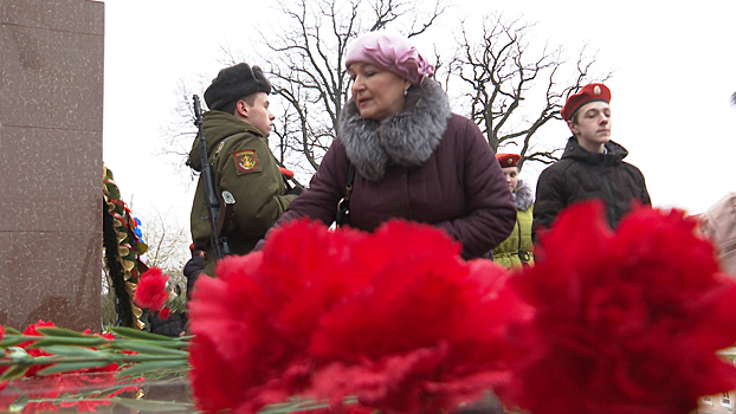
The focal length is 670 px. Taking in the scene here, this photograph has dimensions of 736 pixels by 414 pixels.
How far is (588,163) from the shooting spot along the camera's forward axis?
12.8ft

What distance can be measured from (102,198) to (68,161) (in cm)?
36

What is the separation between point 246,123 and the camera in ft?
12.4

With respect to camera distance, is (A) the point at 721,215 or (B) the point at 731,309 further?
(A) the point at 721,215

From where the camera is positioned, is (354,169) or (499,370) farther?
(354,169)

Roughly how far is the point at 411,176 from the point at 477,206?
0.81 feet

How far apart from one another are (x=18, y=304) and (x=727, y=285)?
4.94m

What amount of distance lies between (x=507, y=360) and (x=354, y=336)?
9cm

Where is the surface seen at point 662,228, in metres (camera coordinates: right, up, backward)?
(0.15, -0.01, -0.34)

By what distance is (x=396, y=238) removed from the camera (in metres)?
0.43

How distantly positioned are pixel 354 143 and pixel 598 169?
209 cm

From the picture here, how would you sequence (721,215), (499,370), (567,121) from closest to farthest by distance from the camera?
(499,370) → (721,215) → (567,121)

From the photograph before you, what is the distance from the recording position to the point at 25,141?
15.6 ft

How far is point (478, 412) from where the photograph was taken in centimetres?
47

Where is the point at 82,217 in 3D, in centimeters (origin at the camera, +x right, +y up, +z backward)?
(-209, -7, -489)

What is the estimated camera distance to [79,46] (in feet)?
16.4

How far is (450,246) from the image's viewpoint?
41 centimetres

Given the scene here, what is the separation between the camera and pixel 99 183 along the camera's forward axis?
5.00 metres

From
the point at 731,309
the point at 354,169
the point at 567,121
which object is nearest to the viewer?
the point at 731,309

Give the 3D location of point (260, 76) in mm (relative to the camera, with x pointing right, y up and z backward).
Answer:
(-644, 786, -4027)

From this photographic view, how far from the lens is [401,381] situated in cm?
36

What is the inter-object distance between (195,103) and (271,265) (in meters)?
4.27

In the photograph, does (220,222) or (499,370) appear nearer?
(499,370)
